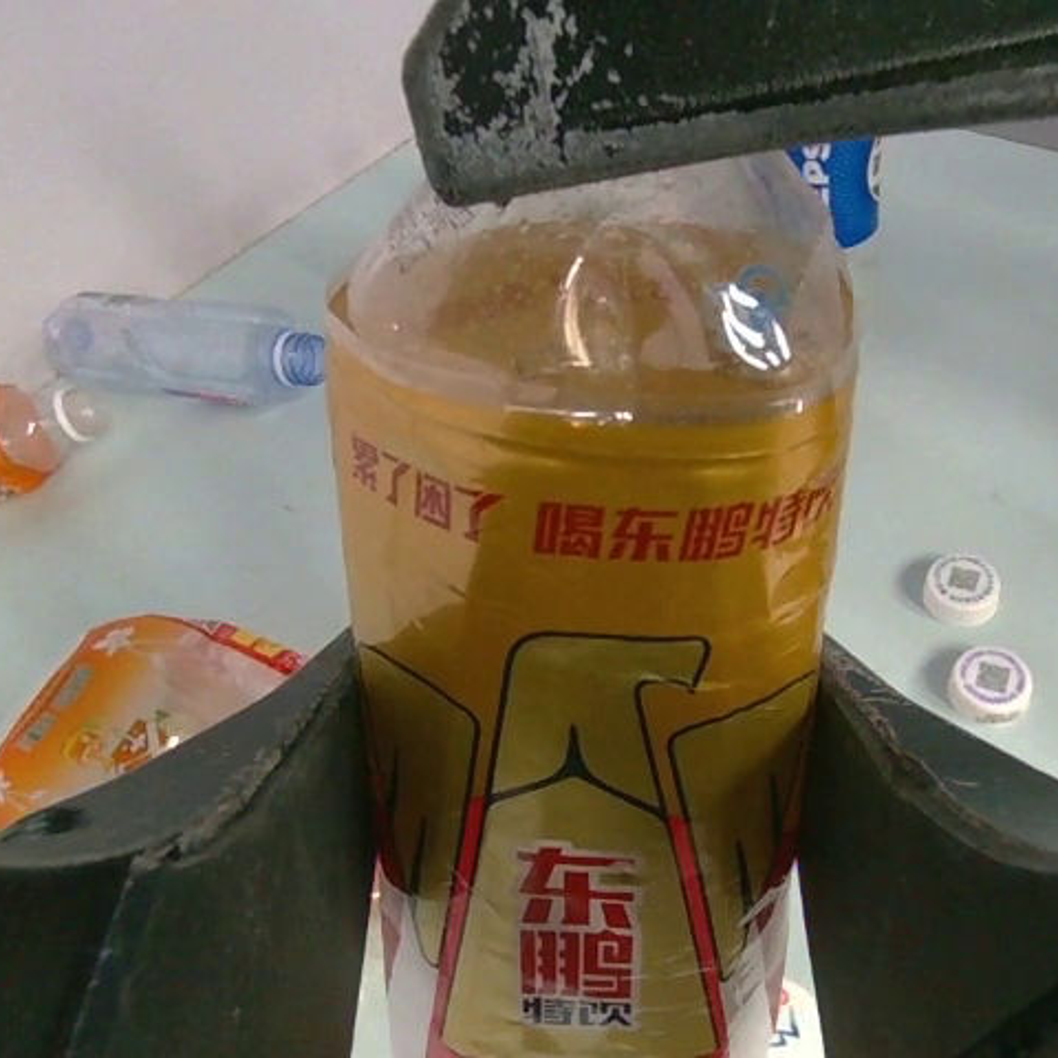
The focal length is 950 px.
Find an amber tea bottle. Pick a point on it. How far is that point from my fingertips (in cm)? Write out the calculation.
Where the fingertips would meet: pixel (597, 644), depth ≈ 14.9 cm
Amber tea bottle: pixel (598, 664), depth ≈ 10.1 cm
Ahead = object depth - fingertip depth = 10.1 - 14.9 = -4.8 cm
Right of the fingertips ≈ 0.1 cm
Down from the fingertips ≈ -0.3 cm
Total distance = √(ahead² + right² + down²) = √((-4.8)² + 0.1² + (-0.3)²) = 4.8 cm
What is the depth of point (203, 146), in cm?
64.0
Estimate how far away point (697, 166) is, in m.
0.097
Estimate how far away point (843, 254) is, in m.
0.559
